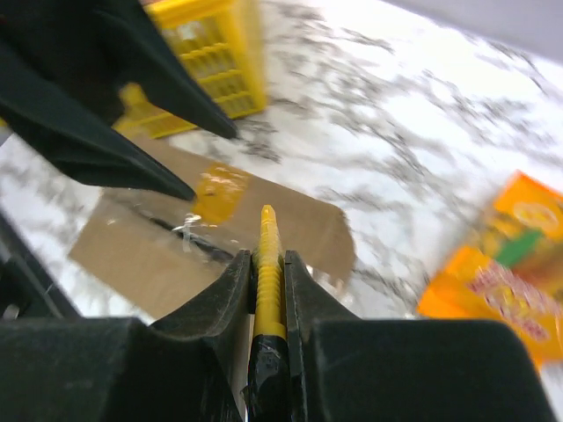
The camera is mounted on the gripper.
Of pixel (217, 71) and the yellow utility knife at (268, 264), the camera is closer to the yellow utility knife at (268, 264).
The z-distance from the camera to pixel (366, 282) is 44.1 centimeters.
When pixel (179, 219) and pixel (411, 212) are compared by distance to the camera, the closer is pixel (179, 219).
The distance between the lens and pixel (215, 191) is 33.0 centimeters.
Judging by eye, pixel (504, 211) is 35.6 centimeters from the camera.
Pixel (44, 267) is at a depth of 58.8 centimeters.
